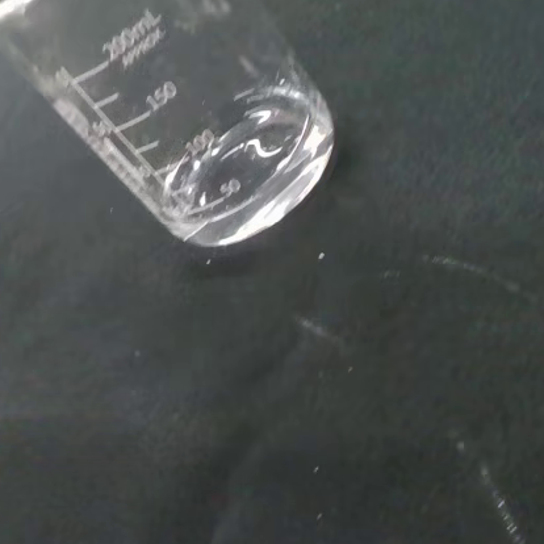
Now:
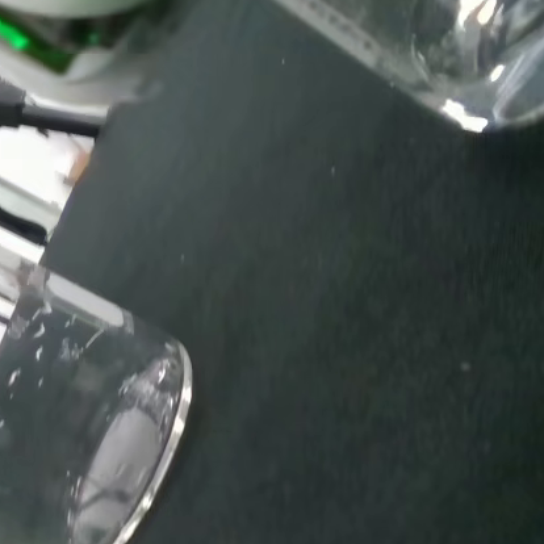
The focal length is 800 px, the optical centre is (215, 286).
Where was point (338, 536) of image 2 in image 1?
[60, 415]
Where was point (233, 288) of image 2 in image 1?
[32, 252]
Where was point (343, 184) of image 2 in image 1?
[116, 219]
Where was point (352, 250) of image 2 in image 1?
[109, 266]
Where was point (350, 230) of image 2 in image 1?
[111, 252]
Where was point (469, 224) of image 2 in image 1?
[164, 281]
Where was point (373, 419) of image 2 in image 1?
[92, 364]
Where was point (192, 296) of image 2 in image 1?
[1, 243]
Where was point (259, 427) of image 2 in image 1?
[31, 350]
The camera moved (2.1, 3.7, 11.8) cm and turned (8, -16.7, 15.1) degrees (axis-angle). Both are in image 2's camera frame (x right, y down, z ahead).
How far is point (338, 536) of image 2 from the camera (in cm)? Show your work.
Match in image 1: (60, 415)
Lens distortion: small
Corrected for the turn = (60, 415) rotated by (-8, 16.7, -15.1) degrees = (347, 537)
Disparity in x = 347 - 338 = 9 px, too small to triangulate
Estimated depth: about 11.6 cm
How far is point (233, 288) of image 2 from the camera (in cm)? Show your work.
Match in image 1: (32, 252)
Lens distortion: small
Corrected for the turn = (32, 252) rotated by (-8, 16.7, -15.1) degrees = (278, 381)
Disparity in y = 381 - 288 = 93 px
Pixels from centre = 381 - 286 = 95 px
Depth = (focal length * move down - pixels from centre * move ahead) / disparity = (800 * 3.7 - 95 * 11.8) / 93 = (2960 - 1121) / 93 = 1839 / 93 = 19.8 cm
